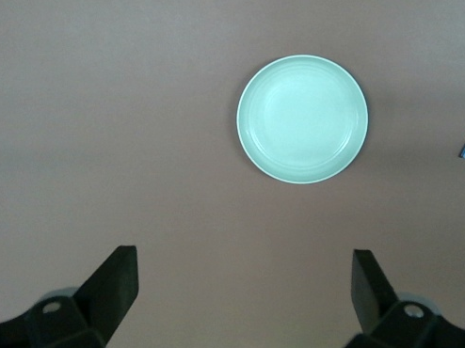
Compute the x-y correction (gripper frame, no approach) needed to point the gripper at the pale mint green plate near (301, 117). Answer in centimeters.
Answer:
6.2 to the right, then 4.6 up
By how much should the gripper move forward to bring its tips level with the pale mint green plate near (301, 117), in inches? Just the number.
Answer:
16.5
